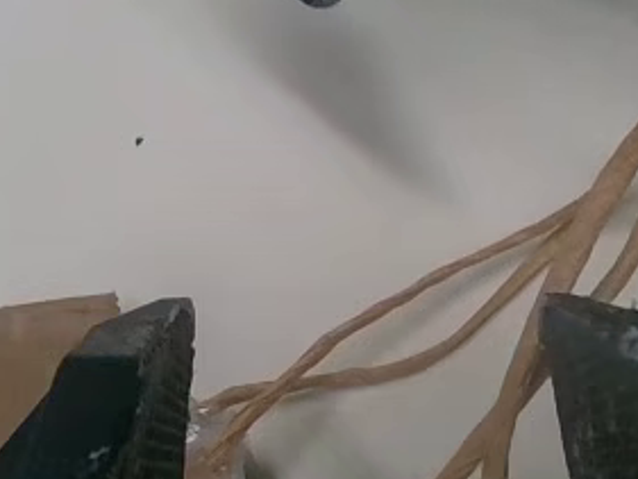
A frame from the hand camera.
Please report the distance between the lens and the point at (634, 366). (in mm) 80 mm, roughly.
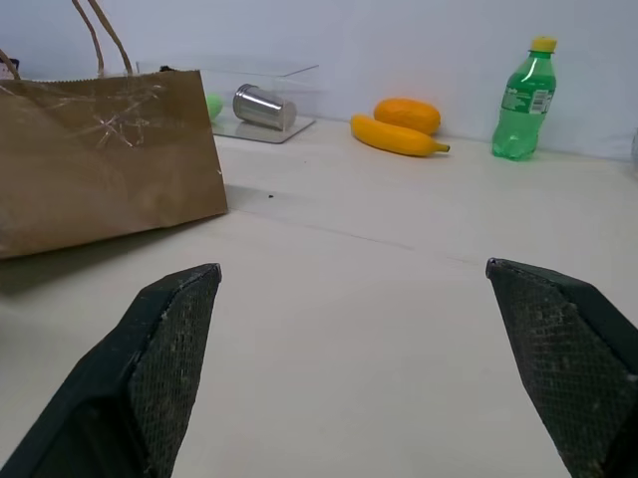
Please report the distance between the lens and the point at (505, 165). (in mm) 567 mm, roughly.
